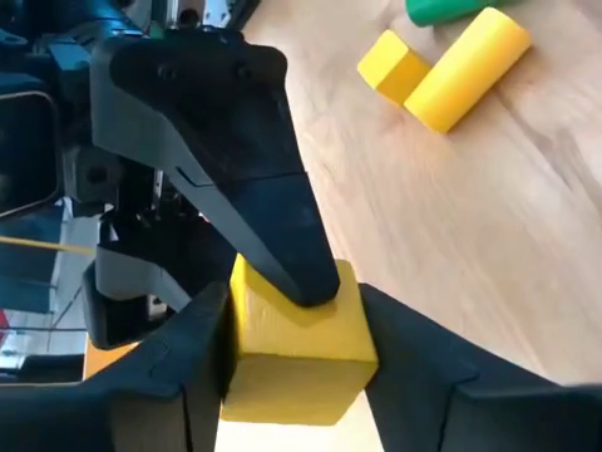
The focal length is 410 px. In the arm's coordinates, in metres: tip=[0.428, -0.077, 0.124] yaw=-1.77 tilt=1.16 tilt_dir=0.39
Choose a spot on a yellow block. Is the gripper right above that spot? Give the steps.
Yellow block: at (305, 362)
Going straight down, the gripper lands at: (516, 362)
Error right in the image ≈ 0.015 m, ignoring height (the point only appears left of the landing spot because of the viewpoint)
Error up in the image ≈ -0.020 m
Image right, in the arm's axes = (cos(yaw), sin(yaw)) = (cos(-1.77), sin(-1.77)) = (-0.198, -0.980)
Image up, in the arm's axes = (-sin(yaw), cos(yaw)) = (0.980, -0.198)
Move = error right × image right + error up × image up = 0.015 × (-0.198, -0.980) + (-0.020) × (0.980, -0.198) = (-0.023, -0.011) m
New position = tip + move = (0.428, -0.077) + (-0.023, -0.011) = (0.405, -0.088) m
Length of the move = √((-0.023)² + (-0.011)²) = 0.025 m
Lined up (within 0.02 m)? 0.025 ≥ 0.02, so no
